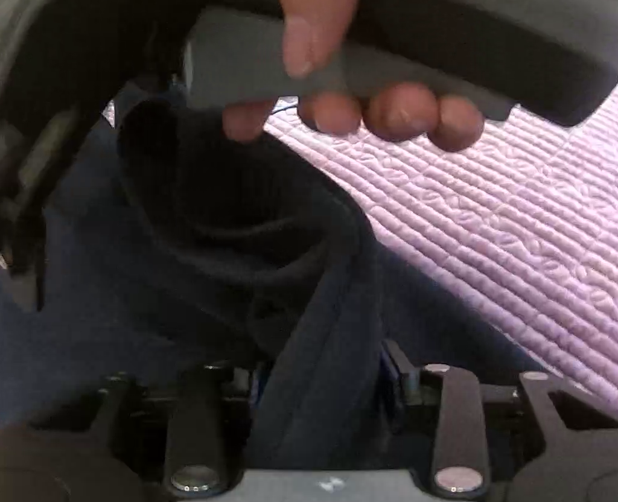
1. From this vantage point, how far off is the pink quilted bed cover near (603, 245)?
about 242mm
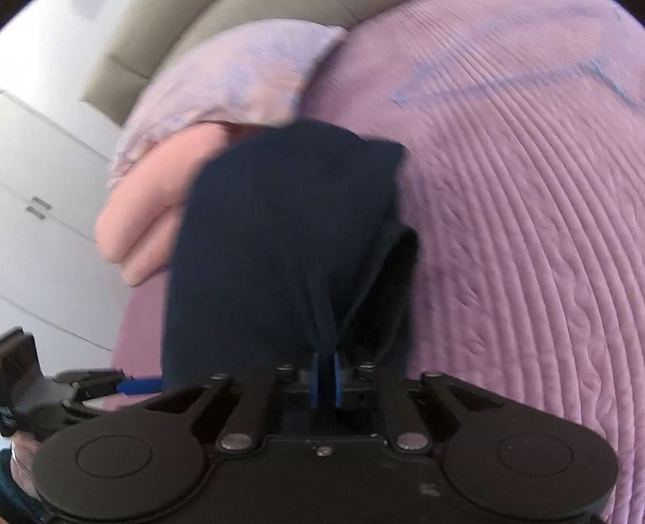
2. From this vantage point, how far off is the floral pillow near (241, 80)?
about 387mm
